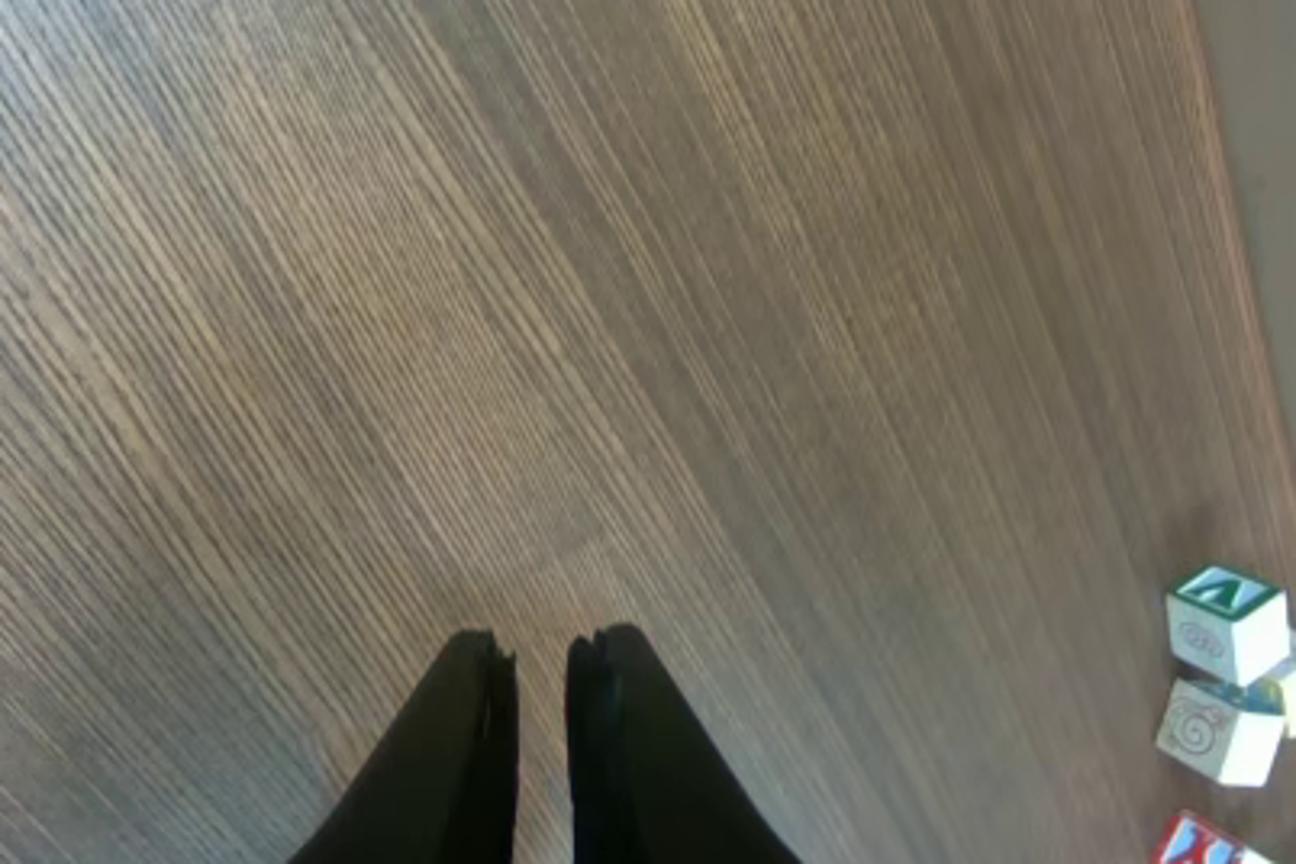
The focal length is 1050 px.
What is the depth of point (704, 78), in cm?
29.7
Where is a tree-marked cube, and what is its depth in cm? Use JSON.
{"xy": [1229, 607], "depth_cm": 40.1}
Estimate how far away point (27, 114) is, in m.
0.229
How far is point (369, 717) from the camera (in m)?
0.285
